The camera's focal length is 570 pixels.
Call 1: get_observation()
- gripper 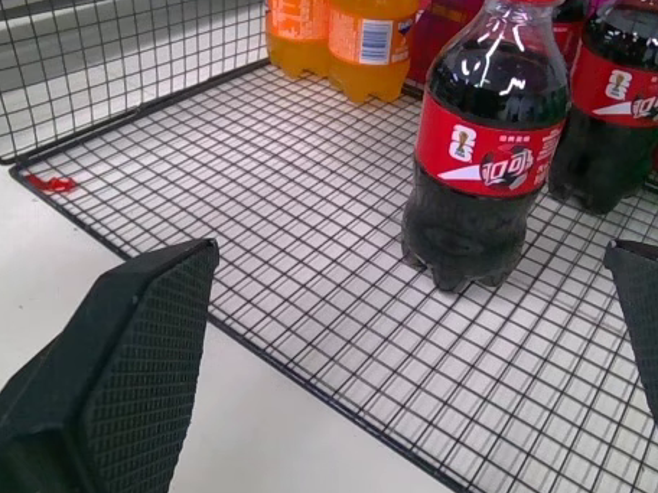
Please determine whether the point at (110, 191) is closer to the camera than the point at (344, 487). No.
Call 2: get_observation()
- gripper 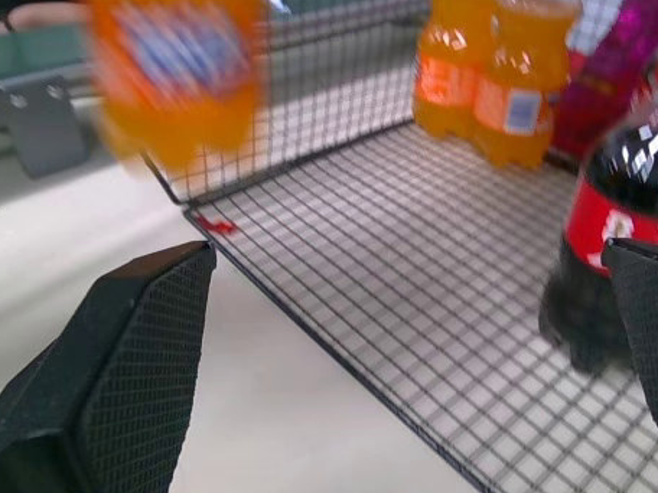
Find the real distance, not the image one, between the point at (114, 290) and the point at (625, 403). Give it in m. About 0.262 metres.
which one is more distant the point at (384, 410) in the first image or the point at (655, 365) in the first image The point at (384, 410) in the first image.
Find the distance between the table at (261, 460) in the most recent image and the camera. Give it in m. About 0.236 metres.
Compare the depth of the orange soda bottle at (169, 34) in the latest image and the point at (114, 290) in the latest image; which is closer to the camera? The point at (114, 290) in the latest image.
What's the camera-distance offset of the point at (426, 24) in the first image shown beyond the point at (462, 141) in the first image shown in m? About 0.194 metres.
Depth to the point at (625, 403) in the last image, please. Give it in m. About 0.263 metres.
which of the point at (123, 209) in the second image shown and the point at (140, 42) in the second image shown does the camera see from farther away The point at (123, 209) in the second image shown.
